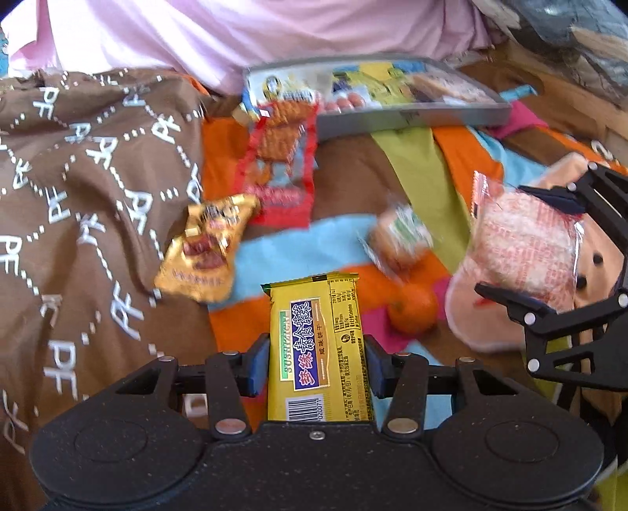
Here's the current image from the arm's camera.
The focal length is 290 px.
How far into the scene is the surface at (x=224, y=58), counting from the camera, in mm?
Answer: approx. 372 millimetres
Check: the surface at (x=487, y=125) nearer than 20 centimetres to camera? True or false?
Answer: false
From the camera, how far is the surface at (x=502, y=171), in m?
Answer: approx. 0.272 metres
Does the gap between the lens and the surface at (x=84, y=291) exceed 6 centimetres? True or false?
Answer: true
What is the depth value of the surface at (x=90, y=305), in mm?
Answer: approx. 138 millimetres
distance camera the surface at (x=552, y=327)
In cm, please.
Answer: approx. 11.9 centimetres
